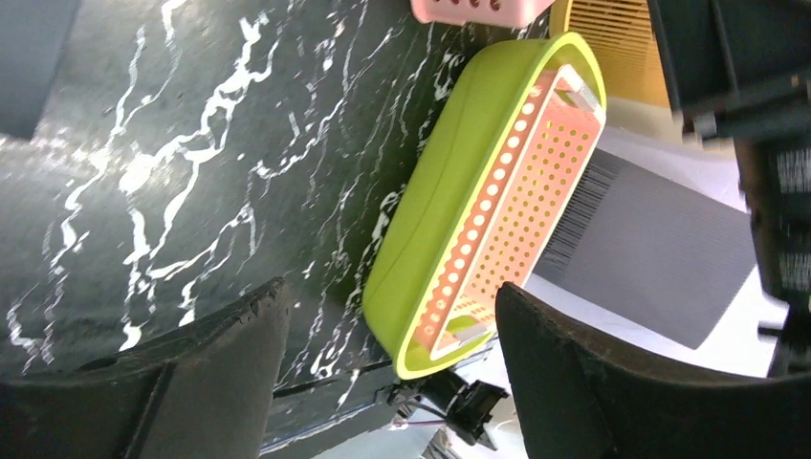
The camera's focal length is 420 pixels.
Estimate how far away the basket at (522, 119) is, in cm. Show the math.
Real span ≈ 31.9 cm
Opposite edges: (397, 372), (566, 33)
Apparent span = √((566 − 397)² + (372 − 33)²) = 379 px
Depth = focal length × real span / apparent span = 420 × 31.9 / 379 = 35.4 cm
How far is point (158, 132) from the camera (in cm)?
20.7
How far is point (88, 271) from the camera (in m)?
0.212
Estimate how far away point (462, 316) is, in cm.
52.0
